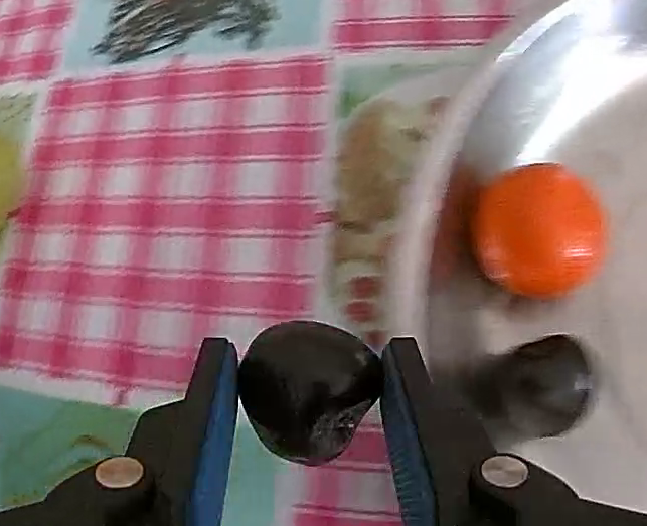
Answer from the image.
the dark plum seen at <308, 400> z-depth - 11.2 cm.
farther from lens, the spot at <21, 393> or the spot at <470, 77> - The spot at <21, 393>.
deeper of the spot at <438, 373> and the spot at <615, 127> - The spot at <615, 127>.
viewer distance to the spot at <326, 448> - 11.5 cm.
lens-to-spot at <7, 483> distance - 19.4 cm.
range to the spot at <366, 217> - 19.8 cm.
